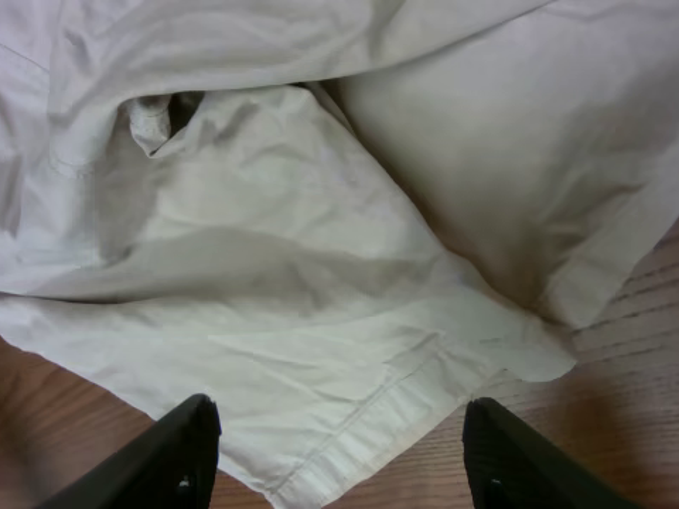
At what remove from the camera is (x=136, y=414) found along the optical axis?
370 mm

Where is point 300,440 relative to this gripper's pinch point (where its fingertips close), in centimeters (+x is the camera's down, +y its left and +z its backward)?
(7.9, 2.4, -18.6)

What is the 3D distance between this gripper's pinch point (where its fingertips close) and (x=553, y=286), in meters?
0.143

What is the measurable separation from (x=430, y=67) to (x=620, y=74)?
7.1cm

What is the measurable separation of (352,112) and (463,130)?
0.165ft

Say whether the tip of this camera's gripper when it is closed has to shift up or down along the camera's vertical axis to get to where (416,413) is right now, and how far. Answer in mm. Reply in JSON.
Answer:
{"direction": "down", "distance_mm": 51}

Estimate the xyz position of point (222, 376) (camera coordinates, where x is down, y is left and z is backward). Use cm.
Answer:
(7.4, 7.1, -27.9)

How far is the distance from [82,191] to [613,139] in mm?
261

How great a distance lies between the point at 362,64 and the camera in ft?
0.627

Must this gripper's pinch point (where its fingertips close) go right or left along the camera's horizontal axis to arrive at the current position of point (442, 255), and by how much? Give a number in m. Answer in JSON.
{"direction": "right", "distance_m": 0.047}

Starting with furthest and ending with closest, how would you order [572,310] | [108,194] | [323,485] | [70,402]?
[70,402] → [323,485] → [108,194] → [572,310]

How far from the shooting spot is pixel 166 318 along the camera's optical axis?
0.269 meters

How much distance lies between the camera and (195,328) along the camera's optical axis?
266mm

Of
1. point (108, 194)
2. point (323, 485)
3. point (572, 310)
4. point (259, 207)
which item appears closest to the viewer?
point (572, 310)

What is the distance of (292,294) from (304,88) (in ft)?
0.335

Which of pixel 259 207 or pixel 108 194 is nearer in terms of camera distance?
pixel 259 207

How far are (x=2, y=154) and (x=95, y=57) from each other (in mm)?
109

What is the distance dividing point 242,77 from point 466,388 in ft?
0.614

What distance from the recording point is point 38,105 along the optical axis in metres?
0.260

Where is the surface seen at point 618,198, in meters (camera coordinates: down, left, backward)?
(-0.022, -0.112, -0.182)

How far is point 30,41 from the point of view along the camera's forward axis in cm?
24.7

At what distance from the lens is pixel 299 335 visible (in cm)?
24.6

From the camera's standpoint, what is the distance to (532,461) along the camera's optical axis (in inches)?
2.55

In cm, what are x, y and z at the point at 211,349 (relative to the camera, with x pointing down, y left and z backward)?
(5.7, 7.6, -27.3)

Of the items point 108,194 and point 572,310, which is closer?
point 572,310

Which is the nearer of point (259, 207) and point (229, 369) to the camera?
point (259, 207)

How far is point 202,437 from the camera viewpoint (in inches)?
3.47
